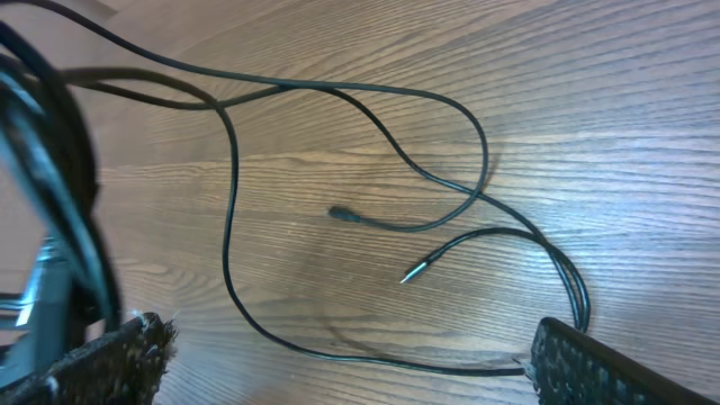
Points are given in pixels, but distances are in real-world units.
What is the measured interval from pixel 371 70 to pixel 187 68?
0.385 metres

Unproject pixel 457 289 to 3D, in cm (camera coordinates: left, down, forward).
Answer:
(-8.4, 7.5, 30.6)

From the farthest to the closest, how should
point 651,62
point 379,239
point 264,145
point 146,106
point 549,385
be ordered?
point 146,106 > point 264,145 > point 379,239 > point 651,62 > point 549,385

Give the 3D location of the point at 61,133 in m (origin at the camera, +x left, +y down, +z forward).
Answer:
(0.078, -0.018, 0.096)

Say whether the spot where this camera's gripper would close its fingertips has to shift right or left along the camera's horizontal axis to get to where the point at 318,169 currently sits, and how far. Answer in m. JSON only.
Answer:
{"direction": "left", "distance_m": 0.043}

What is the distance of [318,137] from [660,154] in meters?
0.308

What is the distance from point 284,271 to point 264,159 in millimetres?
147

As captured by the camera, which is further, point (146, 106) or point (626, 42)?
point (146, 106)

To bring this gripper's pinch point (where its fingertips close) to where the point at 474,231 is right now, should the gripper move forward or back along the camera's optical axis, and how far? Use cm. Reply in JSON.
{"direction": "forward", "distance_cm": 21.0}

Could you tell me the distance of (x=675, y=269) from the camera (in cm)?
23.1

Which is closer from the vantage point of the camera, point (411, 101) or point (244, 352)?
point (411, 101)

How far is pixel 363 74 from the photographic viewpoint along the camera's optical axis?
400 millimetres

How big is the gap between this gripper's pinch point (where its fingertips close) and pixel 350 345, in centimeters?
27.9

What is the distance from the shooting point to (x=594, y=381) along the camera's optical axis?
0.072 metres

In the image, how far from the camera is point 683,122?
0.791 feet

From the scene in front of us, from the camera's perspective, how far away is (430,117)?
1.135 feet

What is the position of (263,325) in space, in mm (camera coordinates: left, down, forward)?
(107, 145, 421)

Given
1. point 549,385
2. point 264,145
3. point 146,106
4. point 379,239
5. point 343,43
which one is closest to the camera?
point 549,385

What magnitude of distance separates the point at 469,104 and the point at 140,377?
0.315m

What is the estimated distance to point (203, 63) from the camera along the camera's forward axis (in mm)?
593

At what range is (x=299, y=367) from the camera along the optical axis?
38.2 cm

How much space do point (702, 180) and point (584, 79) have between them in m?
0.104

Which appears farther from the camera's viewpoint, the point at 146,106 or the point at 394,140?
the point at 146,106

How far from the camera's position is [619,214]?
9.93 inches

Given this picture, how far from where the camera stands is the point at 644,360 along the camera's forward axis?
23.2cm

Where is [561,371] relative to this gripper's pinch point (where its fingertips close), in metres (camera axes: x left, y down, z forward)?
(-0.047, 0.004, -0.013)

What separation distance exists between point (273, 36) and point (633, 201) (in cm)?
45.5
